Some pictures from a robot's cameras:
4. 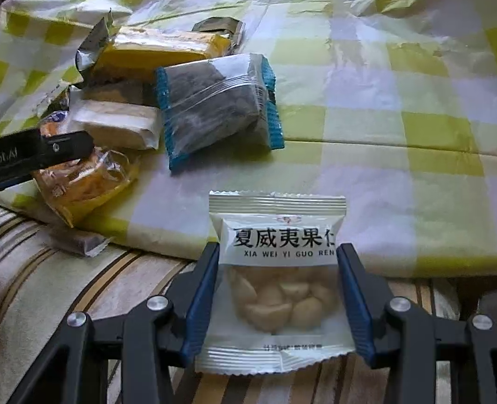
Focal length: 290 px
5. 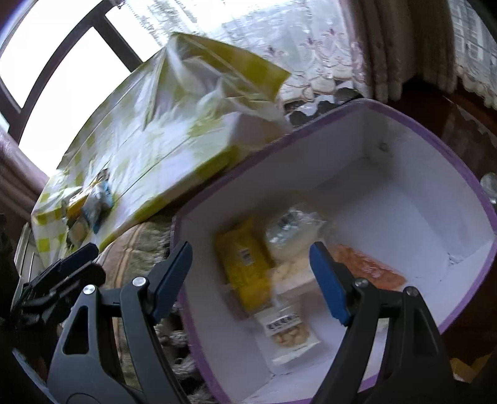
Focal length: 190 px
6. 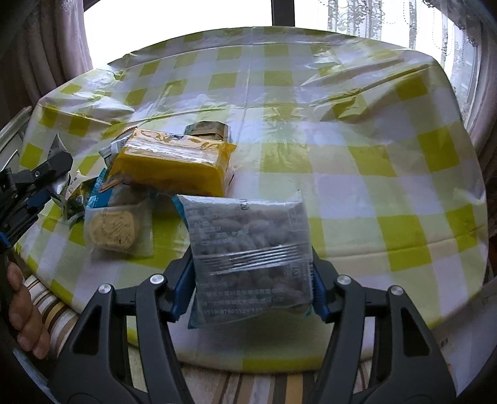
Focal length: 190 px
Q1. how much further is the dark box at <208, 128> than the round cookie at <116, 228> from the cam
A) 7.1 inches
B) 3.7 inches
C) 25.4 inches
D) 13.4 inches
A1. B

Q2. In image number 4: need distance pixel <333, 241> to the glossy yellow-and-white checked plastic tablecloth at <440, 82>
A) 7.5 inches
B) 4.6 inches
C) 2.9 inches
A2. A

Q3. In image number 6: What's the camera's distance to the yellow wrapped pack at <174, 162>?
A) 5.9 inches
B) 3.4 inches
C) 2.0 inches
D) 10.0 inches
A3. A

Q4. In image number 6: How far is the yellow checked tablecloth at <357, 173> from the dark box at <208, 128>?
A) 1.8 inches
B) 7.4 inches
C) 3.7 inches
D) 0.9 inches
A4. B

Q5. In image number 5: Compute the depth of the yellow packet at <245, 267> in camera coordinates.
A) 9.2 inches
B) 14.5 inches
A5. A

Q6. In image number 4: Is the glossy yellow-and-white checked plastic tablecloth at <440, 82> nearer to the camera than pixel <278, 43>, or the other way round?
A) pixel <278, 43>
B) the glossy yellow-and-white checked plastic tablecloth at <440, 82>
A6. B

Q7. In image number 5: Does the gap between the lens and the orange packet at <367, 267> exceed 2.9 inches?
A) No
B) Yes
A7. B

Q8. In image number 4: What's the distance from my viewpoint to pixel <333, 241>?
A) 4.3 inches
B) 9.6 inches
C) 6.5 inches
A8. A

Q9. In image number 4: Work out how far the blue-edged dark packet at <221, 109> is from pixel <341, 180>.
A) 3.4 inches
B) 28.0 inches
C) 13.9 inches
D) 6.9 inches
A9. A

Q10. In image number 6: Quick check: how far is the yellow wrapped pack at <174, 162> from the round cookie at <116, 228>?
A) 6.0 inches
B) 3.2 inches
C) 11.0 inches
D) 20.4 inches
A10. B

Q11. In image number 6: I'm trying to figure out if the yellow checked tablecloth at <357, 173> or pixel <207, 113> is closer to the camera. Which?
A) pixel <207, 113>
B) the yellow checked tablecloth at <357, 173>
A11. B

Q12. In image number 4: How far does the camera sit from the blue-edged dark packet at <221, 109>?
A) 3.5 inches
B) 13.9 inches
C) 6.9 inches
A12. C

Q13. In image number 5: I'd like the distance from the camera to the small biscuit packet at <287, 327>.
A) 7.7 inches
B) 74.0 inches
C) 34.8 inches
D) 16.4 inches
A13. A

